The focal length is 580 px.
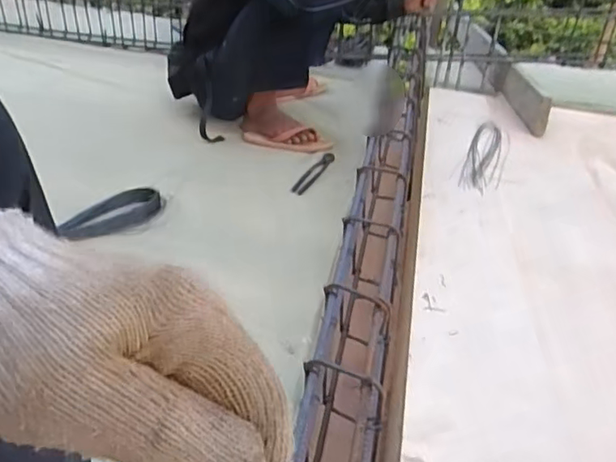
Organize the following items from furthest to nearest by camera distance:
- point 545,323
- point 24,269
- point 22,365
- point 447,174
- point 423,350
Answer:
1. point 447,174
2. point 545,323
3. point 423,350
4. point 24,269
5. point 22,365

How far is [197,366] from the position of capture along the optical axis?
0.624 ft

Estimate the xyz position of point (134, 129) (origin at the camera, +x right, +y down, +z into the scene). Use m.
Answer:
(-0.520, -0.306, 1.741)

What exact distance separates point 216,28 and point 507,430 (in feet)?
4.161

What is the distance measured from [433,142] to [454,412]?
3.375 ft

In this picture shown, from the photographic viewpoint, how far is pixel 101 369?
178mm

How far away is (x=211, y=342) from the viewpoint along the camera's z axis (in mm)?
192

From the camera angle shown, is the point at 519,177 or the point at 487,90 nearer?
the point at 519,177

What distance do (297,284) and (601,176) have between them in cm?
98.6

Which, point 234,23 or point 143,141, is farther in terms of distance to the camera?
point 143,141

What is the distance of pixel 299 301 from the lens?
102.1 centimetres

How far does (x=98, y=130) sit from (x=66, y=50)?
0.797m

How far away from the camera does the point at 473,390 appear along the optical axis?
2.740ft

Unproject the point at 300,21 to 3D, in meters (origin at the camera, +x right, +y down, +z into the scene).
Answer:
(-0.017, -0.472, 1.304)

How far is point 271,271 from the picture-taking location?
3.500 ft

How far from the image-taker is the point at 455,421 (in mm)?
780

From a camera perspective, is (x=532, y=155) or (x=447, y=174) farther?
(x=532, y=155)

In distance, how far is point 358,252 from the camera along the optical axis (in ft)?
3.318

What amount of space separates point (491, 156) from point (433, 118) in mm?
300

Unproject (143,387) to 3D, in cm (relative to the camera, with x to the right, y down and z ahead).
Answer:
(-5.1, 4.9, 18.1)

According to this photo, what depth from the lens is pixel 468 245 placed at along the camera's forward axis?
118.7 centimetres

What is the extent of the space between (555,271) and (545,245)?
0.109m

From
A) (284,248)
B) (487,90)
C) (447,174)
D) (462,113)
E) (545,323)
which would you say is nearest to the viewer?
(545,323)
